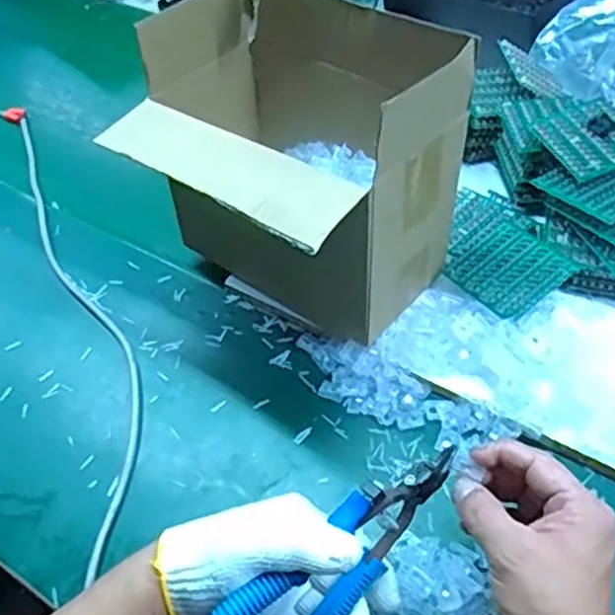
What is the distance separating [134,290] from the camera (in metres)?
0.697

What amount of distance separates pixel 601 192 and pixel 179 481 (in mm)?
434

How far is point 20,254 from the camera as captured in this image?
732 millimetres

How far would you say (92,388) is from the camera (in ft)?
2.051

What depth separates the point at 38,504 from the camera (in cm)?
55.6

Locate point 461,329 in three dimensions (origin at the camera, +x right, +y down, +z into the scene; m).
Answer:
(0.126, 0.018, 0.590)

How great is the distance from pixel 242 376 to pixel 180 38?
0.950ft

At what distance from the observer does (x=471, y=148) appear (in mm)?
771

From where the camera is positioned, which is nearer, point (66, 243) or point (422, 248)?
point (422, 248)

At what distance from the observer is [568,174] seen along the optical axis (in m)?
0.646

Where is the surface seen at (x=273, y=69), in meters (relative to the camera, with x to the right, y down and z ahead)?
(-0.031, -0.220, 0.660)

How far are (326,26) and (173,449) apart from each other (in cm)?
37.7

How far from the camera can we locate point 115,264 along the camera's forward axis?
2.383 feet

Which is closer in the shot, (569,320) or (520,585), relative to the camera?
(520,585)

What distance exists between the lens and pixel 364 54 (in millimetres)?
606

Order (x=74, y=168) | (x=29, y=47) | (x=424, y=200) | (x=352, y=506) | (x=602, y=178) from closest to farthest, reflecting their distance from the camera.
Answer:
(x=352, y=506) < (x=424, y=200) < (x=602, y=178) < (x=74, y=168) < (x=29, y=47)

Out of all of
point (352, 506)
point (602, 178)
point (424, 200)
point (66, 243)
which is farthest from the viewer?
point (66, 243)

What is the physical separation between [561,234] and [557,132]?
0.103 m

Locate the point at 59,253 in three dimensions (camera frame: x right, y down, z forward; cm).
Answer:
(-25.3, -5.5, 73.0)

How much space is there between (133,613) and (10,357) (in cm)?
31.2

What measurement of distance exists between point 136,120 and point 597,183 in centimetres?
40.1

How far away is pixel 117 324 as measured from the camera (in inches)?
26.41
